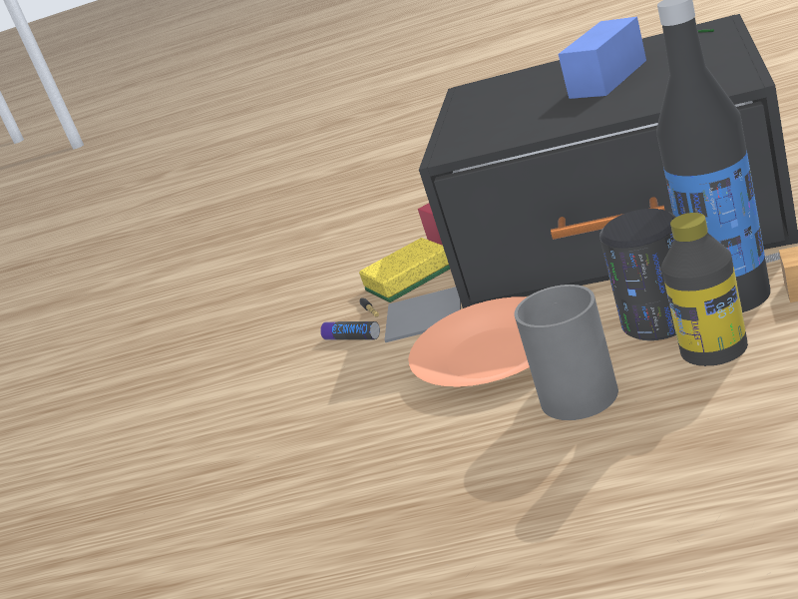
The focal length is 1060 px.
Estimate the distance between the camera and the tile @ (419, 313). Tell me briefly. Depth: 121.7 centimeters.
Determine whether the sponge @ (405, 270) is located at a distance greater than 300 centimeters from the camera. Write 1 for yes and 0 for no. 0
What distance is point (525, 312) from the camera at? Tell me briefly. Roughly 96.1 centimeters.
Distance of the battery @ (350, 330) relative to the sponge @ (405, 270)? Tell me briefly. 11.8 centimeters
